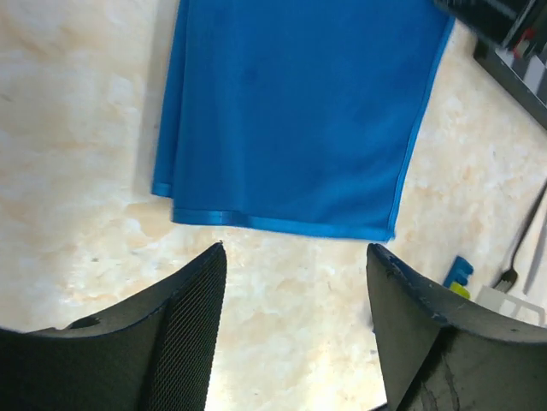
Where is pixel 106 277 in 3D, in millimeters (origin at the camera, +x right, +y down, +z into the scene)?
(-105, 45, 238)

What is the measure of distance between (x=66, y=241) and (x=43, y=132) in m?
0.063

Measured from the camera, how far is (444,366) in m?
0.069

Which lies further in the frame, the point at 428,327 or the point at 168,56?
the point at 168,56

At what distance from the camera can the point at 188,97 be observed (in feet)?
0.776

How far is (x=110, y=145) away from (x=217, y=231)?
91 mm

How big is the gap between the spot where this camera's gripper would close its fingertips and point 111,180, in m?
0.137

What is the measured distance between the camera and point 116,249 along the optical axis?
238 mm

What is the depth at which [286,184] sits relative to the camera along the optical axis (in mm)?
289

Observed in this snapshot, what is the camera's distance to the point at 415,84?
0.340 meters

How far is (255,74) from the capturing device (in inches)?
10.11

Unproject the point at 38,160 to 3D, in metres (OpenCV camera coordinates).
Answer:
(-0.128, -0.024, 0.207)

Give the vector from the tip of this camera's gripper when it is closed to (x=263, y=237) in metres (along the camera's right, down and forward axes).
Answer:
(-0.017, 0.006, 0.144)

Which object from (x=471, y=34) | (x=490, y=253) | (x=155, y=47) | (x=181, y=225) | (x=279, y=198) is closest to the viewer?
(x=155, y=47)

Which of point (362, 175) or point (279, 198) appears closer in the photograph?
point (279, 198)

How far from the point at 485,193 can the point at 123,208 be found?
41.7 cm

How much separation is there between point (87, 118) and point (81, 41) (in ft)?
0.134

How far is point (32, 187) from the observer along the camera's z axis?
0.684 ft

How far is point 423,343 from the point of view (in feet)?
0.266

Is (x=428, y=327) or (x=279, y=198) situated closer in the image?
(x=428, y=327)

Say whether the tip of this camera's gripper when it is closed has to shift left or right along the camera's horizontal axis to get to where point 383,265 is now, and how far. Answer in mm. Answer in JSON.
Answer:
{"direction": "right", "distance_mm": 26}

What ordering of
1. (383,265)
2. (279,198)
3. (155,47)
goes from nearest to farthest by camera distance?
(383,265), (155,47), (279,198)

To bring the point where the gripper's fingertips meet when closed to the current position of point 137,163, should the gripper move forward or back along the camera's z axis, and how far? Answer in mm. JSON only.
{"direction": "forward", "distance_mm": 84}

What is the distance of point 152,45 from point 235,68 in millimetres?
53

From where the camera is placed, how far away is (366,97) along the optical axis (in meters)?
0.313

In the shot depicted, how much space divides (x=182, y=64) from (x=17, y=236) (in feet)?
0.446

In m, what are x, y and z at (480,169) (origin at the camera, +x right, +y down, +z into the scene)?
(0.251, -0.044, 0.431)
